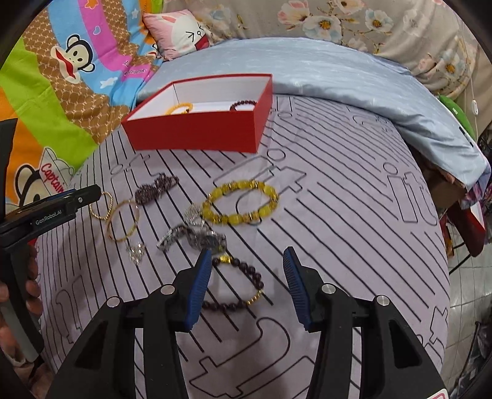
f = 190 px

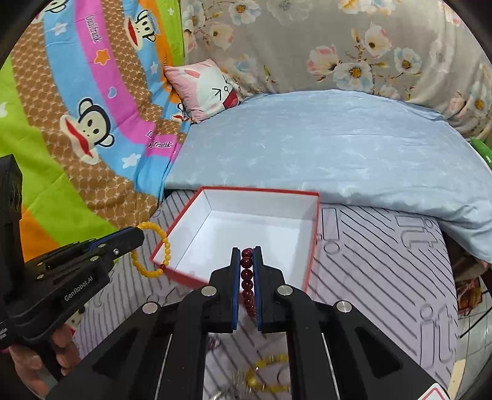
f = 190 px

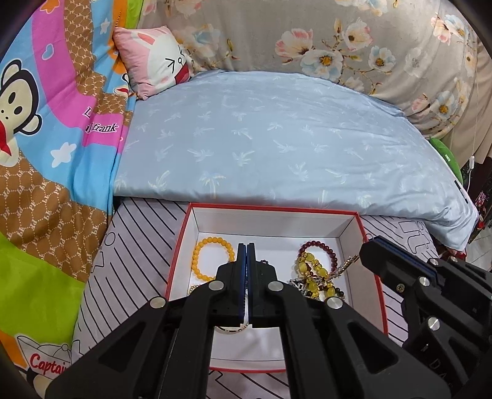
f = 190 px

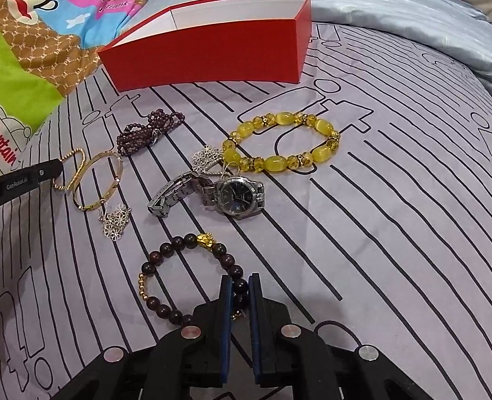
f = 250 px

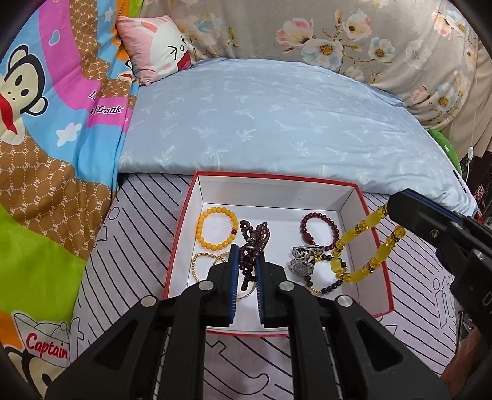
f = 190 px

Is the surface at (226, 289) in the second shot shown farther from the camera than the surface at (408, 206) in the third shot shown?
No

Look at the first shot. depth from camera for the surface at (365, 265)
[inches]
6.0 in

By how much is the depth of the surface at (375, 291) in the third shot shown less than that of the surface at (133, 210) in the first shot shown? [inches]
2.3 in

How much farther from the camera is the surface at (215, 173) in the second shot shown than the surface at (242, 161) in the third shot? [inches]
4.9 in

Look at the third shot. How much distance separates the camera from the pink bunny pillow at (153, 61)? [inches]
20.1 in

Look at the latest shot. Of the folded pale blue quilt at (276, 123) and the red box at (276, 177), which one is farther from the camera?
The folded pale blue quilt

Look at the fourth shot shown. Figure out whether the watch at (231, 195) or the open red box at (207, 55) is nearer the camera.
The watch

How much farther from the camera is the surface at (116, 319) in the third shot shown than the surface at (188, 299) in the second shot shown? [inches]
3.6 in

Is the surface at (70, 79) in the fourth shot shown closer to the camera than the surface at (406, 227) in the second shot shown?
No

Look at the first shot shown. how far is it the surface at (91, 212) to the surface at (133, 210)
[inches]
3.7 in

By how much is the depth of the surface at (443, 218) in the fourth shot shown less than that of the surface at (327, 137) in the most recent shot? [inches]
9.6 in

